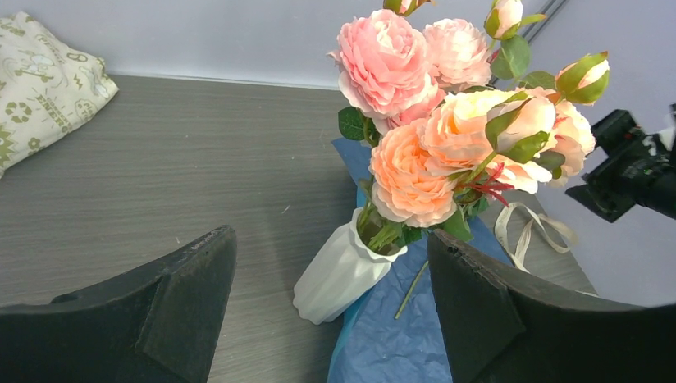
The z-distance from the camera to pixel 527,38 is 36.5 in.
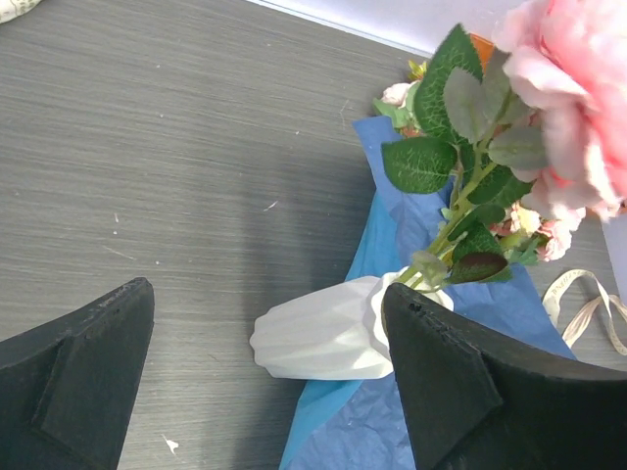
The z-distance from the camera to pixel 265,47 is 24.3 in.
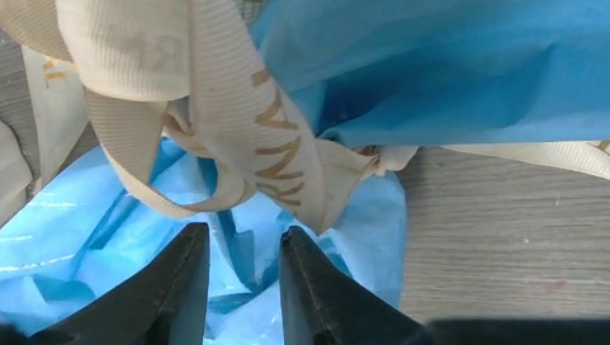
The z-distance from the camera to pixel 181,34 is 4.2 in.
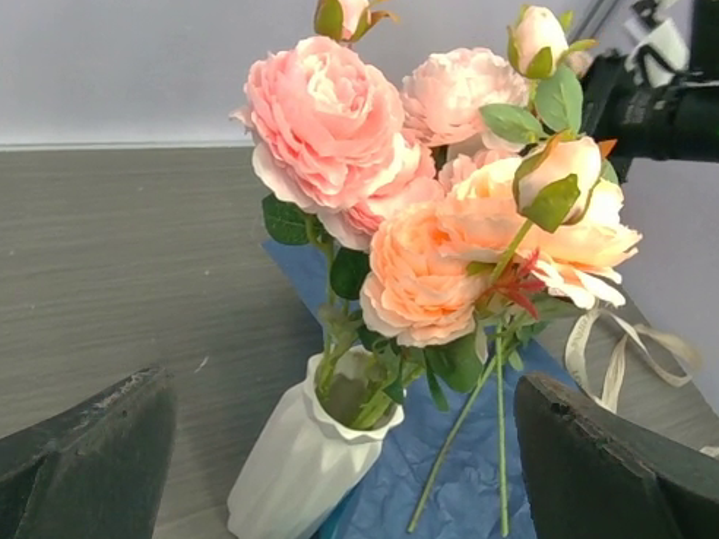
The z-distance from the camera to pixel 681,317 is 36.7 in.
